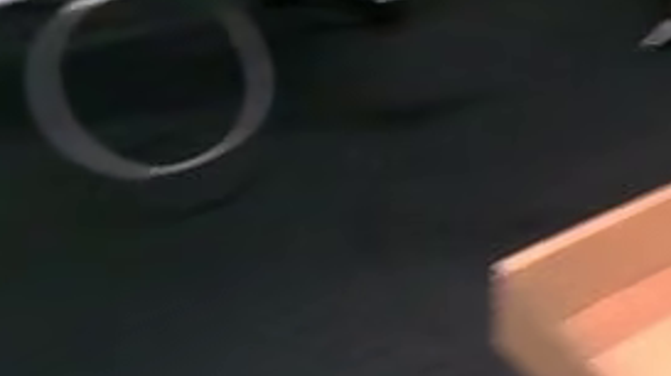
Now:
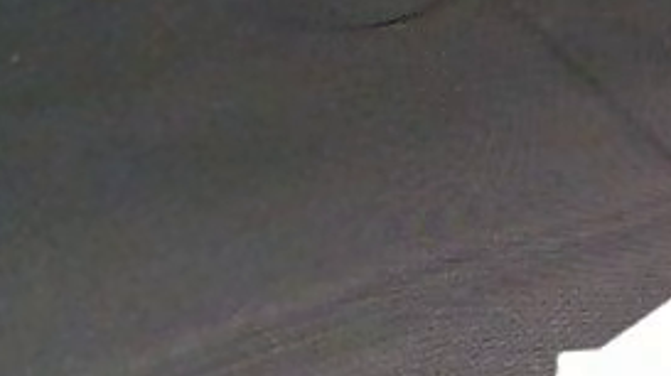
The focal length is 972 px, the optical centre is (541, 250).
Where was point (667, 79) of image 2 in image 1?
[439, 254]
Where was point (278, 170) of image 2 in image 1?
[110, 368]
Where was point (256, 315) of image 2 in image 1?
out of view
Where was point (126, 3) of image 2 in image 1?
out of view
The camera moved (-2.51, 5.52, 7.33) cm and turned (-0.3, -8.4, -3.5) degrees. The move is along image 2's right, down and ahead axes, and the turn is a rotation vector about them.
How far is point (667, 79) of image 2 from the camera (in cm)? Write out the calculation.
Match in image 1: (439, 254)
Lens distortion: small
With the camera's turn undone = (439, 254) rotated by (0.3, 8.4, 3.5) degrees = (582, 247)
Shift in y = 247 - 79 = 168 px
Pixels from centre = 247 - 250 = -3 px
Depth = (focal length · move down - pixels from centre · move ahead) / shift = (972 · 5.52 - (-3) · 7.33) / 168 = (5365.44 - (-21.99)) / 168 = 5387.43 / 168 = 32.1 cm
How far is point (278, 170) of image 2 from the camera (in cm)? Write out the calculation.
Match in image 1: (110, 368)
Lens distortion: small
With the camera's turn undone = (110, 368) rotated by (0.3, 8.4, 3.5) degrees = (266, 336)
Shift in y = 336 - 170 = 166 px
Pixels from centre = 336 - 250 = 86 px
Depth = (focal length · move down - pixels from centre · move ahead) / shift = (972 · 5.52 - 86 · 7.33) / 166 = (5365.44 - 630.38) / 166 = 4735.06 / 166 = 28.5 cm
